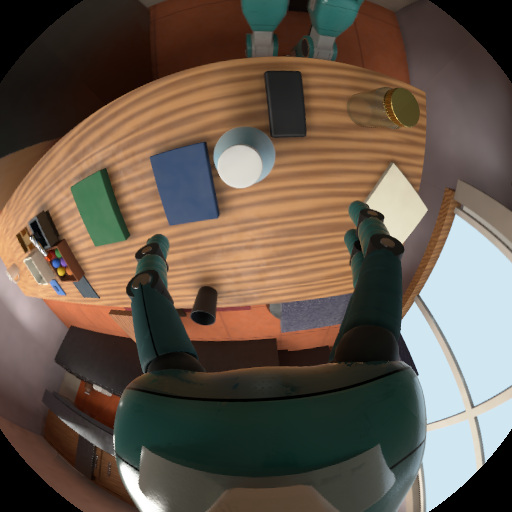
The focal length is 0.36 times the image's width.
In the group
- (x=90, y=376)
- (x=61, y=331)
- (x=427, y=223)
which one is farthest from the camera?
(x=61, y=331)

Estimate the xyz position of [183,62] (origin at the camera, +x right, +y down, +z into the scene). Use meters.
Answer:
(-0.398, -1.061, 0.564)

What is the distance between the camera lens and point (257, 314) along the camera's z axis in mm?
1777

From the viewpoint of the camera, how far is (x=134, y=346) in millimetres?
2114

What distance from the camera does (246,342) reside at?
81.35 inches

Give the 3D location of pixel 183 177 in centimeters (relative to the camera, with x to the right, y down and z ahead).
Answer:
(-13.1, -14.2, 30.0)

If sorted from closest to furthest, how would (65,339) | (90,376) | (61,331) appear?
1. (90,376)
2. (65,339)
3. (61,331)

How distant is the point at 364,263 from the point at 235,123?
316 millimetres

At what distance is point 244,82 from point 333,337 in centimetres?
262.3

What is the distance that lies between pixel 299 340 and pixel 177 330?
241.1 cm

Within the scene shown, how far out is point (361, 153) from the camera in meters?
0.291

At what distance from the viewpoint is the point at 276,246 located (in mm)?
420

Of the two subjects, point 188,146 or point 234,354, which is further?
point 234,354

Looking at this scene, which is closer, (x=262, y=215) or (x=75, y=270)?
(x=262, y=215)

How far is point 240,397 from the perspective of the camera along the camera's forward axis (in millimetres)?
27

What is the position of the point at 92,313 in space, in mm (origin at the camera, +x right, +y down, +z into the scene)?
(-2424, 853, 1914)

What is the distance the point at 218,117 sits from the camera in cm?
25.7

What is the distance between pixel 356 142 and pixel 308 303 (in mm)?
768

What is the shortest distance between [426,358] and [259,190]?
149.7 cm

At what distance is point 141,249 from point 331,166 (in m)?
0.346

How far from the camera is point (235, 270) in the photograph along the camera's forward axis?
0.460m

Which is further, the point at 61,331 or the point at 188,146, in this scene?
the point at 61,331

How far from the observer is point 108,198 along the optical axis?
0.997 ft
